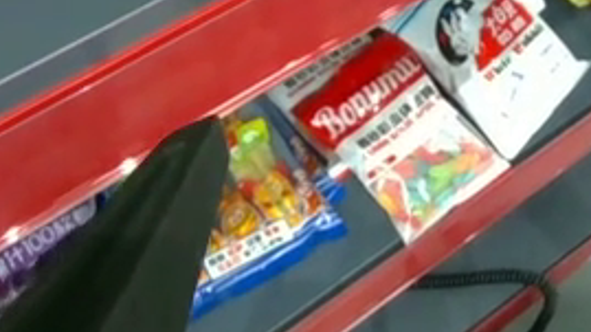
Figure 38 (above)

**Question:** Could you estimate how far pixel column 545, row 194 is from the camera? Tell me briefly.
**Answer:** Around 1.068 m.

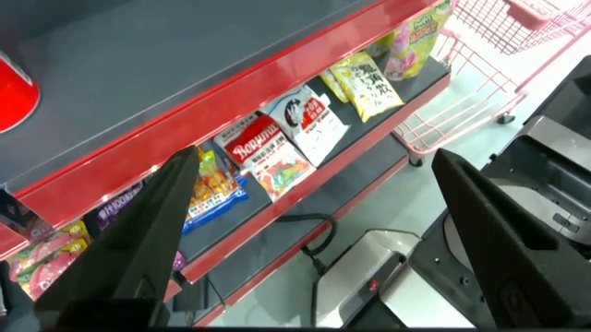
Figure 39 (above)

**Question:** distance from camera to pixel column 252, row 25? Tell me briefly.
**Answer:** Maybe 0.296 m.

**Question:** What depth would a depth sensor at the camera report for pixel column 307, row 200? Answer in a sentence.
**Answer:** Its depth is about 1.090 m.

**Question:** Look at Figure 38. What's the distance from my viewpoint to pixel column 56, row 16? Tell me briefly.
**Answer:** 0.268 m from the camera.

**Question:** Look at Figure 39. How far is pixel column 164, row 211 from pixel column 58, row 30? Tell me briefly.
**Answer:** roughly 0.297 m

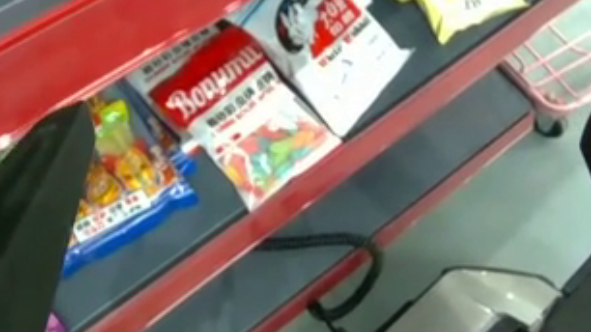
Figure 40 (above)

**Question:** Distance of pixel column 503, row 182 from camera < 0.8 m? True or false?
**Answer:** False

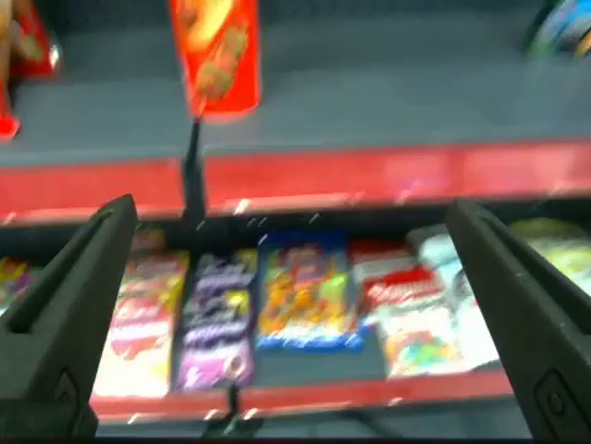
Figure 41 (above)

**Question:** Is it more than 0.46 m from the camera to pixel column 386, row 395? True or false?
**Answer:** True

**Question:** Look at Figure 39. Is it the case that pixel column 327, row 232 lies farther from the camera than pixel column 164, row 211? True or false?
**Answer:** True

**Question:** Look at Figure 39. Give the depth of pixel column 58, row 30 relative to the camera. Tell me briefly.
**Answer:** About 0.282 m.

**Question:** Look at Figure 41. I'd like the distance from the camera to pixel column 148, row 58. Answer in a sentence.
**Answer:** The camera is 0.441 m from pixel column 148, row 58.

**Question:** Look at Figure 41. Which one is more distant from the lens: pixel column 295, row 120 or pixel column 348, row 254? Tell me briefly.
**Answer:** pixel column 348, row 254

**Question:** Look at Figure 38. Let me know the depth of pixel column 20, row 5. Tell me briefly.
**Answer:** Somewhere near 0.272 m.

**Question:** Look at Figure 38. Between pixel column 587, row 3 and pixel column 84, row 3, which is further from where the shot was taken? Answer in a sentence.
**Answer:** It's pixel column 587, row 3.

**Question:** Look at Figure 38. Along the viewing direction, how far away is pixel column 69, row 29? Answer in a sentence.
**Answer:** It's roughly 0.265 m from the lens.

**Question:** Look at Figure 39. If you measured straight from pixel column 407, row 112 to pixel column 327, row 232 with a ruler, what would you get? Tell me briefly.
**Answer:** Roughly 0.520 m in a straight line.

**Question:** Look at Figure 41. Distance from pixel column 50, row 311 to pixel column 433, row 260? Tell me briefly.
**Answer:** Somewhere around 0.694 m.

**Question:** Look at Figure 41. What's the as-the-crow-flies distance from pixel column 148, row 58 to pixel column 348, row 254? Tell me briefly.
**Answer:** Roughly 0.480 m.

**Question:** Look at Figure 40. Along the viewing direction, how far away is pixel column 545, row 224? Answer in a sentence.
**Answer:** Pixel column 545, row 224 sits about 1.255 m away.

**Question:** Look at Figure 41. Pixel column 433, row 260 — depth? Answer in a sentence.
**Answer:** It's 0.710 m away.

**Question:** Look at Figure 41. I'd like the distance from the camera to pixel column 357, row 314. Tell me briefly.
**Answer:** Approximately 0.662 m.

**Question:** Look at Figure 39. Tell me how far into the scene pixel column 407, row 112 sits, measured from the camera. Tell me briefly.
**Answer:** Maybe 0.829 m.

